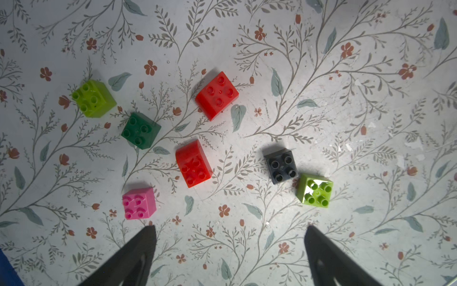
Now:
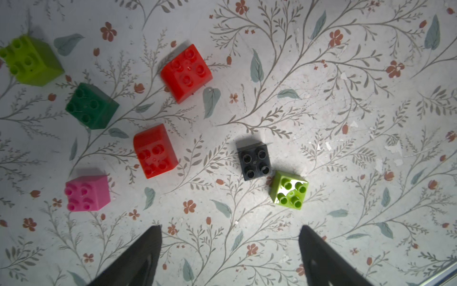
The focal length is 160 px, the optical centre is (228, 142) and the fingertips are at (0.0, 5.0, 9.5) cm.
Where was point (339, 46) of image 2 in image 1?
[350, 56]
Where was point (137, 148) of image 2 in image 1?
[178, 162]
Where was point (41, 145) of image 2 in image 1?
[99, 166]
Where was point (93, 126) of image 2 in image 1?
[143, 146]
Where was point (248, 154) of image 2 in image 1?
[275, 160]
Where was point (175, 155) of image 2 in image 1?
[210, 166]
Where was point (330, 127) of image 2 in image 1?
[349, 129]
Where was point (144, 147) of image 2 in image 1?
[184, 161]
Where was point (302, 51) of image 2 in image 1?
[316, 65]
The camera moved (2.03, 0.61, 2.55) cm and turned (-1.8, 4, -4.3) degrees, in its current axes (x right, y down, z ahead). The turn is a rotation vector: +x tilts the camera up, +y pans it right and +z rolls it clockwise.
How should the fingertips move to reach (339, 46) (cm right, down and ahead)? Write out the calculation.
Same point in image 1: (350, 56)
Lens distortion: small
Corrected for the turn = (350, 56) rotated by (1.8, -4, 4.3) degrees = (341, 63)
Parallax in y = 63 - 46 = 17 px
Pixels from centre = 63 - 142 = -79 px
Depth = (focal length * move down - pixels from centre * move ahead) / parallax = (160 * 0.61 - (-79) * 2.55) / 17 = (97.6 - (-201.45)) / 17 = 299.05 / 17 = 17.6 cm
Right of the camera: about 12.3 cm
Down from the camera: about -10.0 cm
From the fingertips = (right, down, depth) - fingertips = (12.3, -10.0, 17.6) - (0.0, 5.0, 9.5) = (12.3, -15.0, 8.1) cm
Is that point where the fingertips would close? no
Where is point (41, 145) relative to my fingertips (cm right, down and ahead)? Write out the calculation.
Same point in image 1: (99, 166)
Lens distortion: small
Corrected for the turn = (99, 166) rotated by (1.8, -4, 4.3) degrees = (79, 151)
Parallax in x = 79 - 41 = 38 px
Pixels from centre = 79 - 228 = -149 px
Depth = (focal length * move right - pixels from centre * move ahead) / parallax = (160 * 2.03 - (-149) * 2.55) / 38 = (324.8 - (-379.95)) / 38 = 704.75 / 38 = 18.5 cm
Right of the camera: about -21.8 cm
Down from the camera: about 0.4 cm
From the fingertips = (right, down, depth) - fingertips = (-21.8, 0.4, 18.5) - (0.0, 5.0, 9.5) = (-21.8, -4.6, 9.0) cm
Is that point where the fingertips would close? no
